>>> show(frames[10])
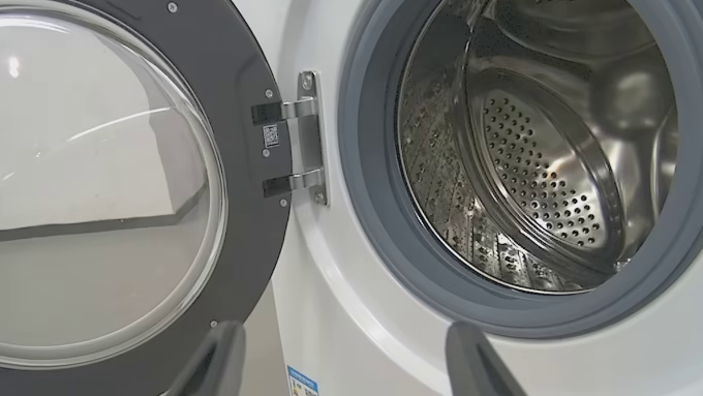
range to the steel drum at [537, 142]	76 cm
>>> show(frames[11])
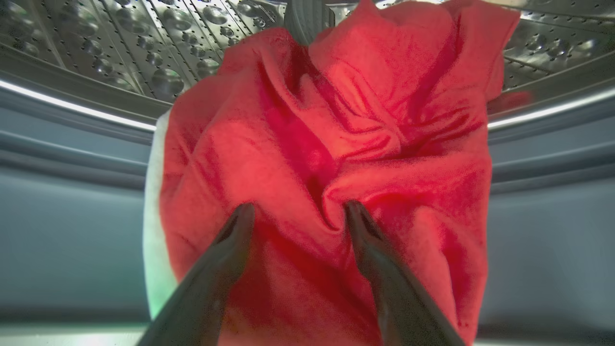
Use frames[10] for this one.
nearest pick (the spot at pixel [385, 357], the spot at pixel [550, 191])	the spot at pixel [385, 357]
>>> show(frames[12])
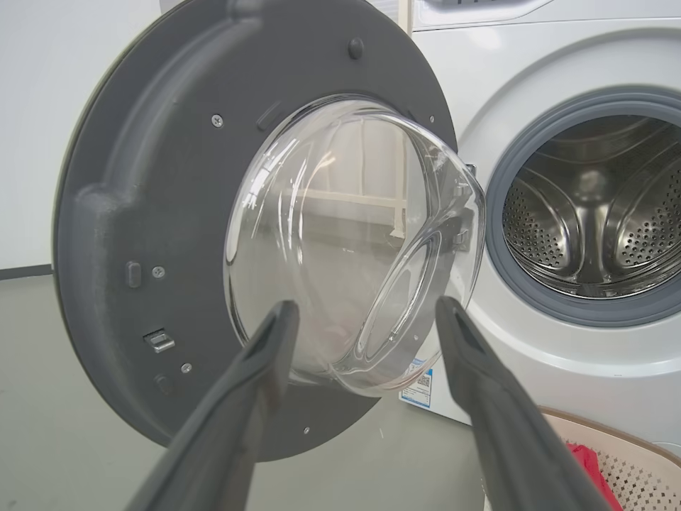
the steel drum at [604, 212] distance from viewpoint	73 cm
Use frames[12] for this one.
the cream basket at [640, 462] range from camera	48 cm
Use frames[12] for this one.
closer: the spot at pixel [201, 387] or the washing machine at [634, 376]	the spot at pixel [201, 387]
